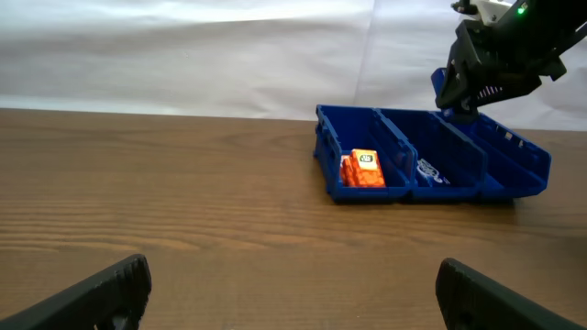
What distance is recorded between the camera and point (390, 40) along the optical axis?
55.0 centimetres

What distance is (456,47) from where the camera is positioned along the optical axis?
1.117 feet

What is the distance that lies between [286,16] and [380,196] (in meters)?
0.35

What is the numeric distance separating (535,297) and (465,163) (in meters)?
0.18

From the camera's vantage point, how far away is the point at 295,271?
300mm

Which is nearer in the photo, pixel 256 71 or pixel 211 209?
pixel 211 209

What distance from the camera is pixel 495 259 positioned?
33.5cm

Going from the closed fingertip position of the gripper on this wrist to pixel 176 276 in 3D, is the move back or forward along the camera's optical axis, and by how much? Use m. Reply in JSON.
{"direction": "forward", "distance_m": 0.187}

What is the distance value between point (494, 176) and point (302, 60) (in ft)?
1.25

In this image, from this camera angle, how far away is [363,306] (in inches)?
10.75

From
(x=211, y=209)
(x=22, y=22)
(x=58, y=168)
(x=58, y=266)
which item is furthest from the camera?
(x=22, y=22)

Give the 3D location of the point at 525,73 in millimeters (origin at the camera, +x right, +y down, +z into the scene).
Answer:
(237, -92, 294)

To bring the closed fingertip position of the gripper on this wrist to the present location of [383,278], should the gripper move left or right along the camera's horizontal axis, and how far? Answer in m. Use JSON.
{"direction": "right", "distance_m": 0.098}

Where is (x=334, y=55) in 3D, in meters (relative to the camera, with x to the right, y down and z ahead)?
(0.088, -0.206, 0.554)

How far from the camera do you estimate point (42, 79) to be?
532mm

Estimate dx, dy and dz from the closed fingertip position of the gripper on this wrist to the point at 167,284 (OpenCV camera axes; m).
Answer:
(-0.112, 0.075, 0.179)

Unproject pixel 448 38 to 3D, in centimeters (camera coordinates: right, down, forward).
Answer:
(30.6, -24.2, 55.7)

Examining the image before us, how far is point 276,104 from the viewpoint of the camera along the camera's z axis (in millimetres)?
596

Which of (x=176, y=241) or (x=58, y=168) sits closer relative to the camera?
(x=176, y=241)

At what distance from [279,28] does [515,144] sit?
419 millimetres

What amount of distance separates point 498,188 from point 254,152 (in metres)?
0.36

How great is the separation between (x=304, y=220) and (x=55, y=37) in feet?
1.71

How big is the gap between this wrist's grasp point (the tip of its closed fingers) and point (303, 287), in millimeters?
206

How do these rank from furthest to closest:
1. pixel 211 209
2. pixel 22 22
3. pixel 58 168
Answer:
pixel 22 22
pixel 58 168
pixel 211 209

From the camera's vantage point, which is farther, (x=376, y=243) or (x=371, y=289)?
(x=376, y=243)

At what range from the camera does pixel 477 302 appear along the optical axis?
7.1cm

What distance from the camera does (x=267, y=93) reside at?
0.58 m
